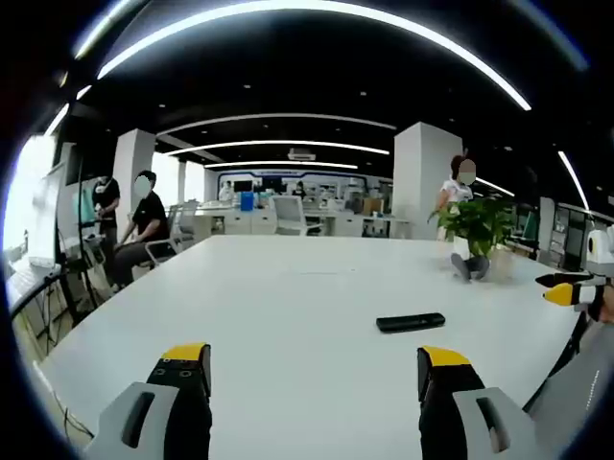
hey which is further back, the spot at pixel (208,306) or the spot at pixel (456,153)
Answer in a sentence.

Looking at the spot at pixel (208,306) and the spot at pixel (456,153), the one further back is the spot at pixel (456,153).

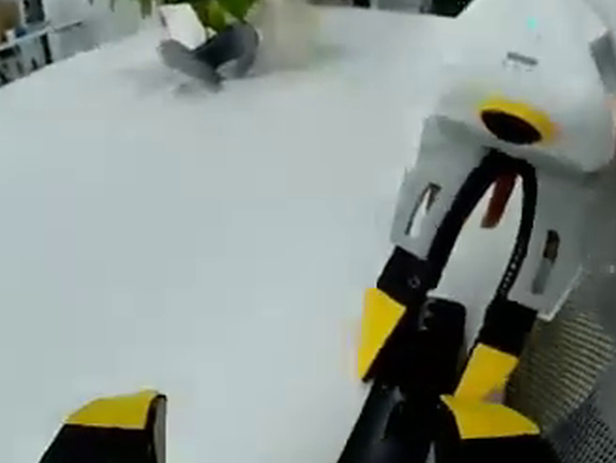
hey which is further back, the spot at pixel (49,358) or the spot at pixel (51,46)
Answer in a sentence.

Looking at the spot at pixel (49,358) and the spot at pixel (51,46), the one further back is the spot at pixel (51,46).

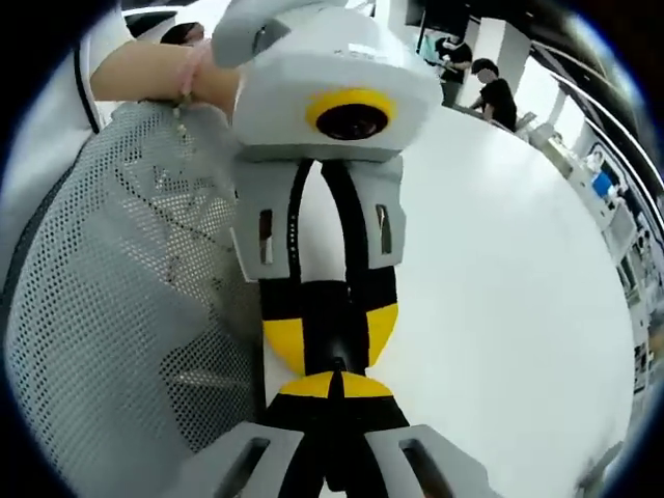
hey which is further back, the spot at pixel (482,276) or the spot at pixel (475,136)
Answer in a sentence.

Looking at the spot at pixel (482,276) and the spot at pixel (475,136), the one further back is the spot at pixel (475,136).

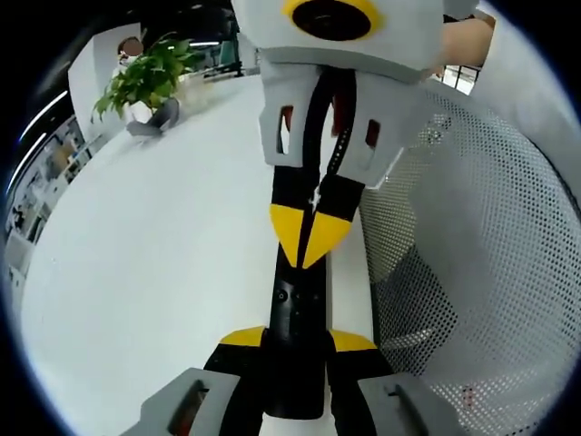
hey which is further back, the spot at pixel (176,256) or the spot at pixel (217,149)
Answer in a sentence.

Looking at the spot at pixel (176,256) and the spot at pixel (217,149), the one further back is the spot at pixel (217,149).

